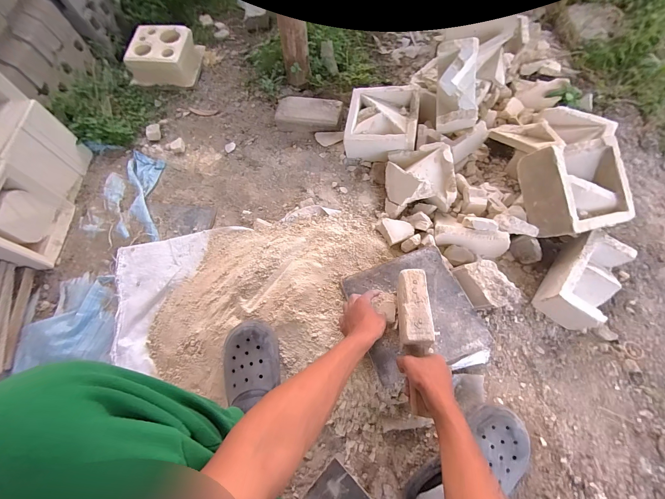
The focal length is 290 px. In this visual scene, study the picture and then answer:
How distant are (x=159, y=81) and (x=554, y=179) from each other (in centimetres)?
133.1

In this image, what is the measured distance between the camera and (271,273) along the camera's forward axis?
666mm

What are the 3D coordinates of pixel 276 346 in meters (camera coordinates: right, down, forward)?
(-0.116, 0.202, 0.599)

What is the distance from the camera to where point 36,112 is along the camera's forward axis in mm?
778

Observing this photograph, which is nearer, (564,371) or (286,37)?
(564,371)

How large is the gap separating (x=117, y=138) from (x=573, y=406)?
141.3 cm

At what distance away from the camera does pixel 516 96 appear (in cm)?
92.1

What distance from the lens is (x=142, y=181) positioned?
0.888m

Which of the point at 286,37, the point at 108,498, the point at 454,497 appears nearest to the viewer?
the point at 108,498

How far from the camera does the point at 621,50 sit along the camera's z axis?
3.009 feet

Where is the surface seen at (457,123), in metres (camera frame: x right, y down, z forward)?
(0.323, -0.325, 0.738)

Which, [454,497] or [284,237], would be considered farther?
[284,237]

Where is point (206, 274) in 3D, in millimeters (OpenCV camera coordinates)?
(-320, 63, 732)

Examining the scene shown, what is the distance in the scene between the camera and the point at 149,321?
0.698 m

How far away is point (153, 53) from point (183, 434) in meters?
1.279

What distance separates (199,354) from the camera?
640 millimetres

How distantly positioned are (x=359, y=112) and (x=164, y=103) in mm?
745

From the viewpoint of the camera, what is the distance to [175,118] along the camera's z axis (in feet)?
3.371

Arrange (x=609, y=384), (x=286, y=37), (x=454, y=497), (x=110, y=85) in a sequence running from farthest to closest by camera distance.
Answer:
(x=110, y=85) > (x=286, y=37) > (x=609, y=384) > (x=454, y=497)

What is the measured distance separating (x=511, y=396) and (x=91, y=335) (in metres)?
0.967

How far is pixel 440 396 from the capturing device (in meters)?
0.414

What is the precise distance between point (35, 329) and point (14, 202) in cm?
31.4
